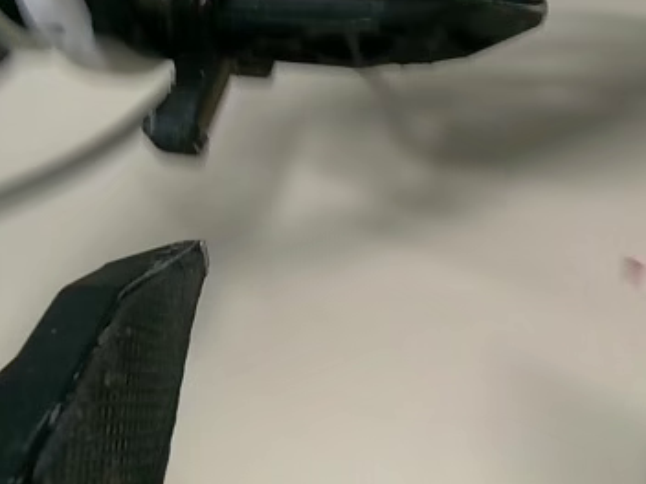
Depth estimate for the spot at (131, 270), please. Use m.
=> 0.087 m
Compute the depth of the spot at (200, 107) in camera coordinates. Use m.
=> 0.165 m
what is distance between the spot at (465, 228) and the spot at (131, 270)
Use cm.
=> 12.6 cm
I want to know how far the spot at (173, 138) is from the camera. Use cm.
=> 16.4 cm
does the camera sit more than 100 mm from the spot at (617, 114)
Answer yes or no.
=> yes
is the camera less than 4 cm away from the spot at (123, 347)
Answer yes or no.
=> no
